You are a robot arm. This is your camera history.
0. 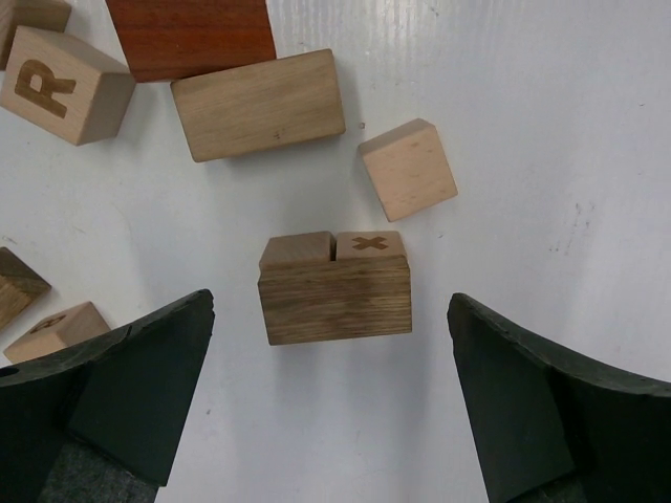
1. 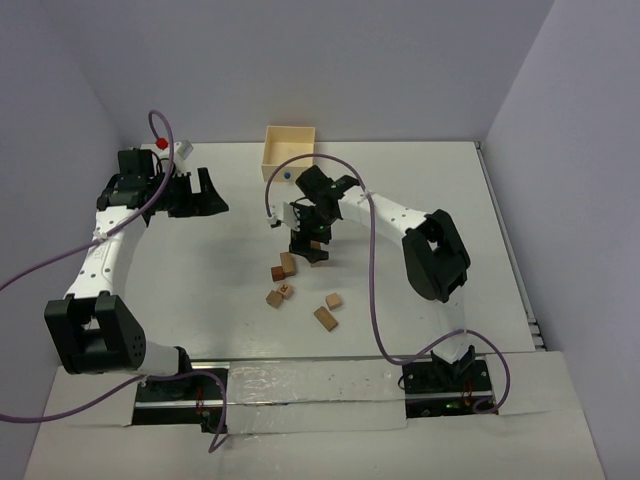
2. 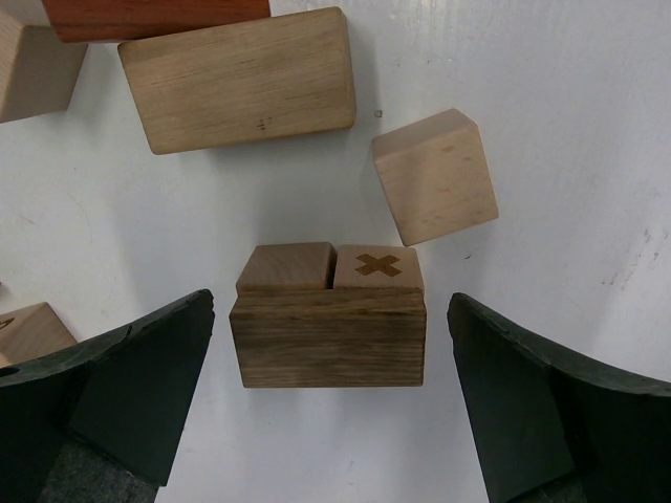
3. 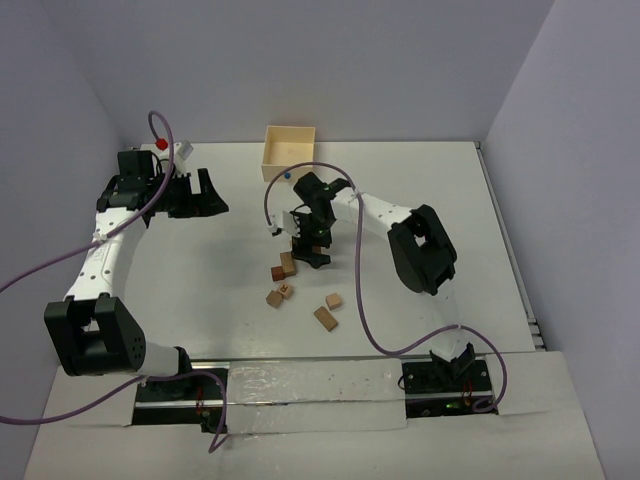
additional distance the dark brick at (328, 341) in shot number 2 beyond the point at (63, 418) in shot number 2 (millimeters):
55
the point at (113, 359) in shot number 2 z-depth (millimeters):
87
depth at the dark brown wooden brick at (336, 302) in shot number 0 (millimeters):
163
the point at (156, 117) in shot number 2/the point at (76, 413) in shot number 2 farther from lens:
point at (156, 117) in shot number 2
